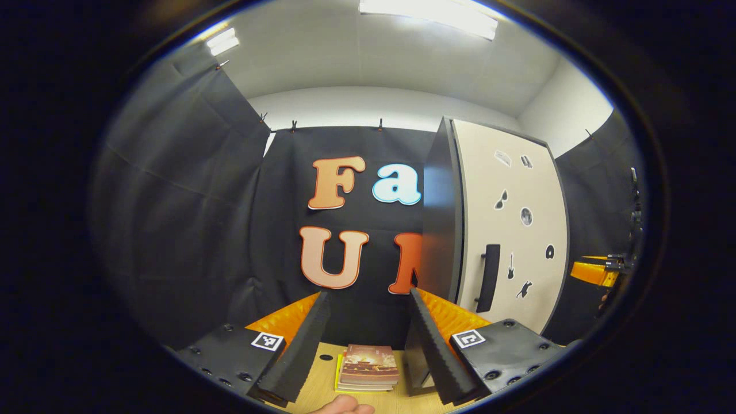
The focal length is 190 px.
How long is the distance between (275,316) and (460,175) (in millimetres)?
419

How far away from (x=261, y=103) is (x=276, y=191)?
161.0 cm

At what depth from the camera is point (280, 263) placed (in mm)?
797

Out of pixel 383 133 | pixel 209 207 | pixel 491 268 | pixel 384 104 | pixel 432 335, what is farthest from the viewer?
pixel 384 104

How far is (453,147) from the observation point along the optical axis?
39.2 centimetres

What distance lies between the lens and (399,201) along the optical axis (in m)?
0.812

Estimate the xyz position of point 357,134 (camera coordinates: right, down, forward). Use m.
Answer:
(-0.058, -0.498, 1.004)

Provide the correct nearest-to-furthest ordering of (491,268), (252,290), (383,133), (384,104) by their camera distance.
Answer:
(491,268) → (252,290) → (383,133) → (384,104)

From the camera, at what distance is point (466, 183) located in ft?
1.191

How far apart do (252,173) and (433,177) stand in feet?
2.856

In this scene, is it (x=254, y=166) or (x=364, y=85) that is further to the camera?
(x=364, y=85)

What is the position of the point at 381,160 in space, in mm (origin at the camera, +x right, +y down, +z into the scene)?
(74, -278, 909)

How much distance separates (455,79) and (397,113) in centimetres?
83.9

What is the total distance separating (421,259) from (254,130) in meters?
1.092

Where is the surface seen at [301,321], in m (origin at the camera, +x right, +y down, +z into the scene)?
(-0.042, 0.082, 0.091)

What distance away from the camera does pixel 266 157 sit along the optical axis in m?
0.903

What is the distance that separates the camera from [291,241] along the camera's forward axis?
2.678 ft

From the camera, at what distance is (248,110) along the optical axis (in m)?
0.680

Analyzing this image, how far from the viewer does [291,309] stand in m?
0.105

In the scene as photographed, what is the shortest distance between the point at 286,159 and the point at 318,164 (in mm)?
199

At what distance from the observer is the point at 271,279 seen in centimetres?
75.2

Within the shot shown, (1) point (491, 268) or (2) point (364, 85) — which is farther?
(2) point (364, 85)

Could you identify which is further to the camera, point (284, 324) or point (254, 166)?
point (254, 166)
